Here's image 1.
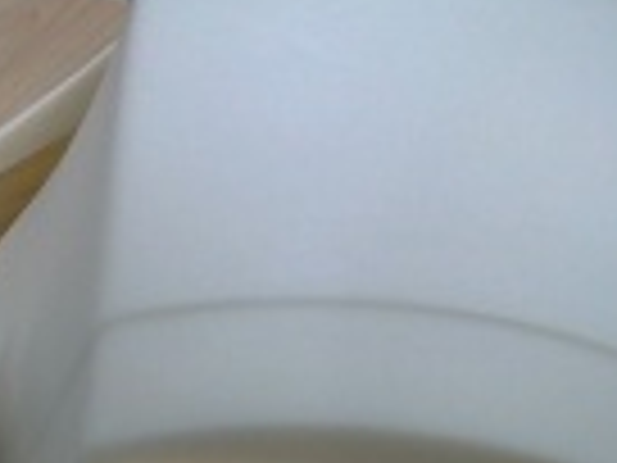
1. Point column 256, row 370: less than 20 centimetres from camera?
Yes
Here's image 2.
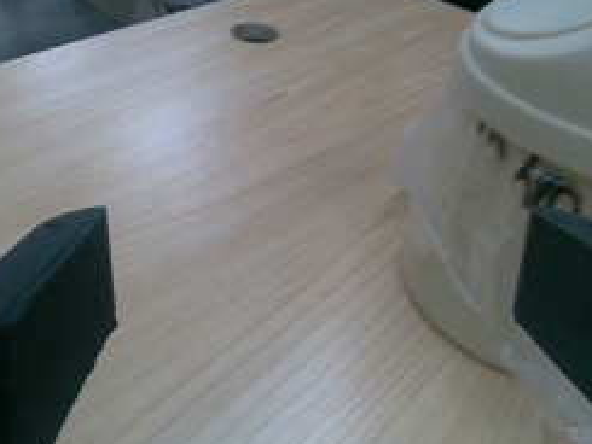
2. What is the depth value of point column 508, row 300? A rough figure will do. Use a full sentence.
From the viewpoint of this photo, point column 508, row 300 is 21 centimetres away.
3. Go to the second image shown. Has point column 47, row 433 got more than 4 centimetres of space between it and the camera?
Yes
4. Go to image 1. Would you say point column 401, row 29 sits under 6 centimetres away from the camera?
No
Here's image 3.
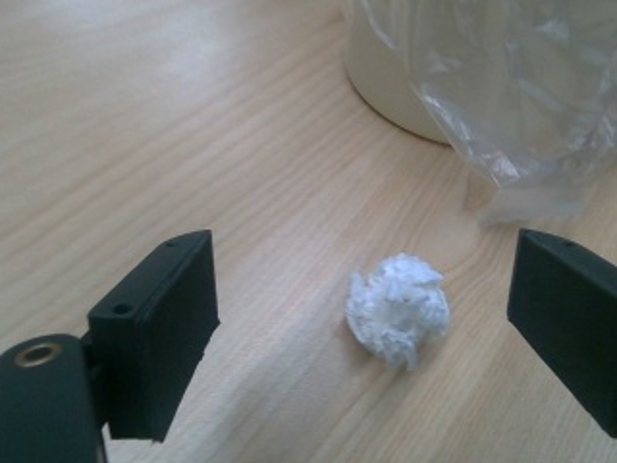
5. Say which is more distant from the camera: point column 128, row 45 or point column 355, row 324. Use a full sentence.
Of point column 128, row 45 and point column 355, row 324, the one farther from the camera is point column 128, row 45.
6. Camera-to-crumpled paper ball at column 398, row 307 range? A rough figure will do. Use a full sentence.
The crumpled paper ball at column 398, row 307 has a depth from the camera of 13 centimetres.
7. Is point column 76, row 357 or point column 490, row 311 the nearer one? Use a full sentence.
Of point column 76, row 357 and point column 490, row 311, the camera is closer to point column 76, row 357.
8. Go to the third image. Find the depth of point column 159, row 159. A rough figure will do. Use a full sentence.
Along the camera's viewing axis, point column 159, row 159 is 19 centimetres out.
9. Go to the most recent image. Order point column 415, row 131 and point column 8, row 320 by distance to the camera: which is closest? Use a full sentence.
Checking point column 415, row 131 against point column 8, row 320, the one with less depth is point column 8, row 320.
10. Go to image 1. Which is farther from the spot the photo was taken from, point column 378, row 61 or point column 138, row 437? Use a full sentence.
Between point column 378, row 61 and point column 138, row 437, the greater distance from the camera belongs to point column 378, row 61.
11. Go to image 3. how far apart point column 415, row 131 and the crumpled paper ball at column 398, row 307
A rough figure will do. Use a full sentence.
Measured point to point, point column 415, row 131 and the crumpled paper ball at column 398, row 307 are 11 centimetres apart.
